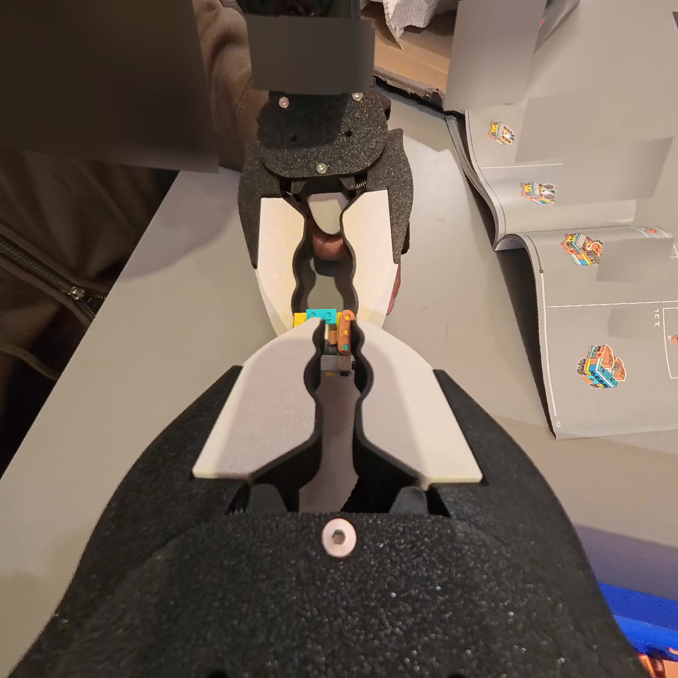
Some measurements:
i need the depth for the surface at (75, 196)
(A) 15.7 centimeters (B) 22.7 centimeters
(B) 22.7 centimeters
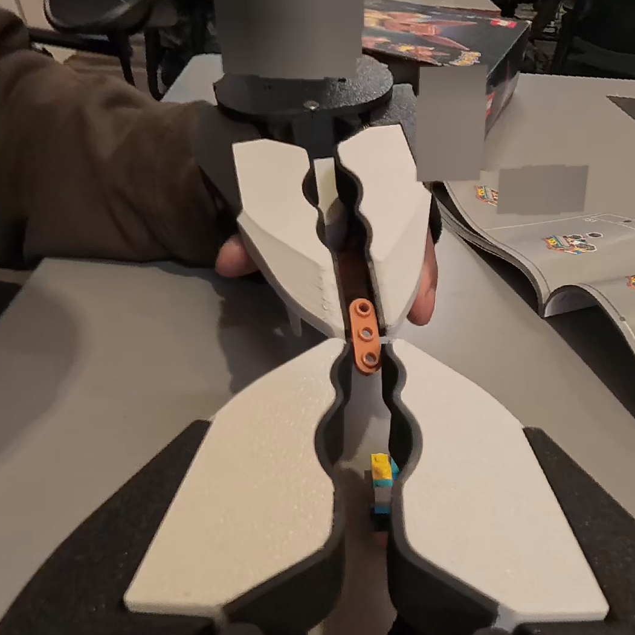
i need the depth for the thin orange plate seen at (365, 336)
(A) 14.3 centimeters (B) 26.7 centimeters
(A) 14.3 centimeters
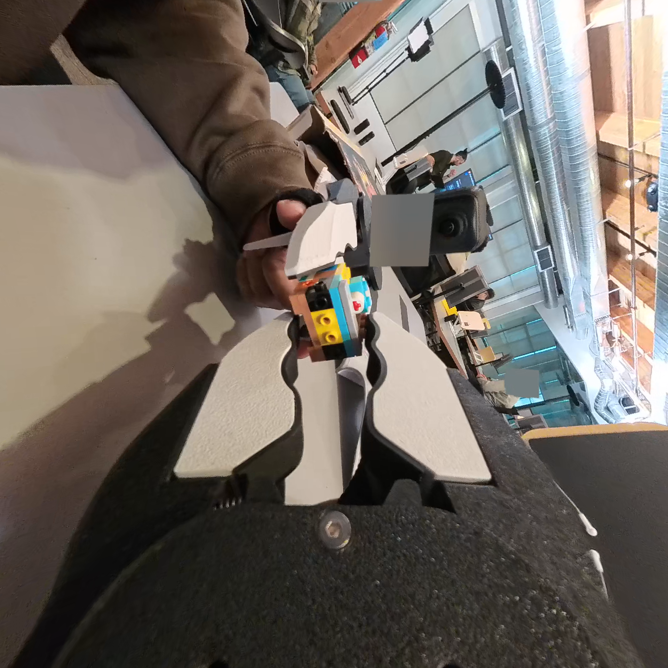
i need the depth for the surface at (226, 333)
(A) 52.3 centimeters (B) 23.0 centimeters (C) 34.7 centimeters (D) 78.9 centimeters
(B) 23.0 centimeters
